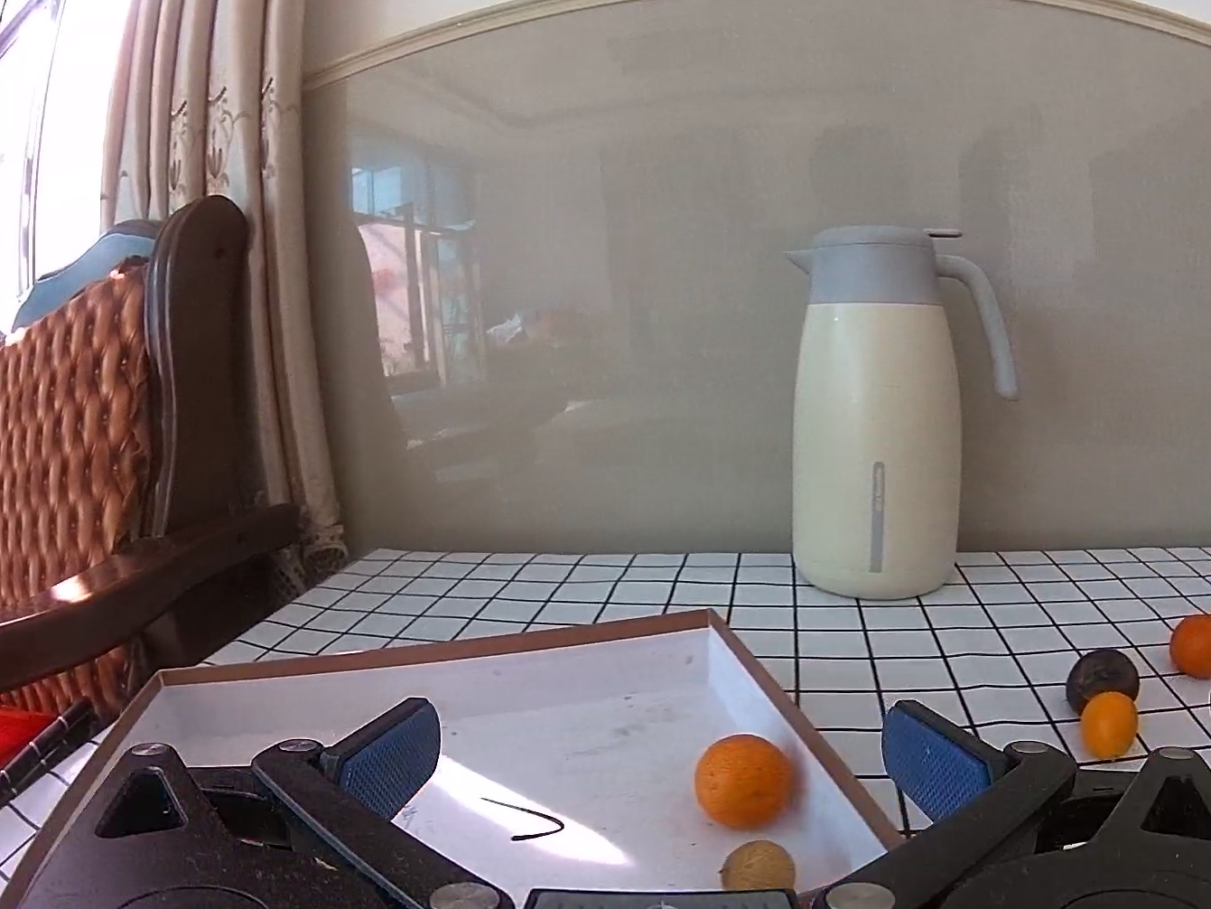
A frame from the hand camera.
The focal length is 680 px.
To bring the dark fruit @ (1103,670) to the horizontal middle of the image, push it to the left.
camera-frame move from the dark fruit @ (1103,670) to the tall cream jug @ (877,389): 8.9 cm left, 17.5 cm up and 14.0 cm forward
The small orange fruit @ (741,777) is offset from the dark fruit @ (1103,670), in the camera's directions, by 20.6 cm left, 2.4 cm down and 5.0 cm back.
